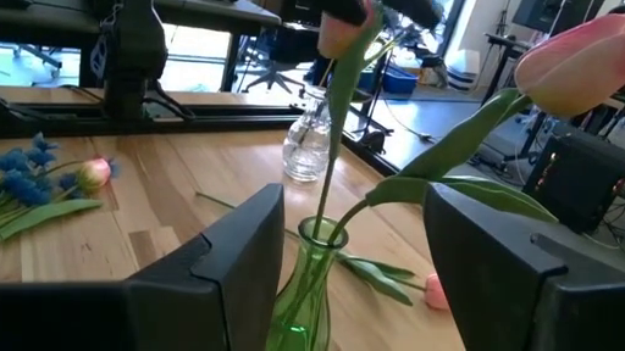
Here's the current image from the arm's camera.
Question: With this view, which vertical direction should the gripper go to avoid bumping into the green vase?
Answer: Up

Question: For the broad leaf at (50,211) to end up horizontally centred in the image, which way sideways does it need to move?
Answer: Right

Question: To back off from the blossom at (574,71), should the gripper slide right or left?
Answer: Left

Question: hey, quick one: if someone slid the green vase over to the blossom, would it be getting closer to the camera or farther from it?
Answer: Closer

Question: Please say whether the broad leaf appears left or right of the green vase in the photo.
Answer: Left

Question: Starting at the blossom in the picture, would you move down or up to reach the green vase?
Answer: Down

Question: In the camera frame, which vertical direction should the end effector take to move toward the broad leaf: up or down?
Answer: Down

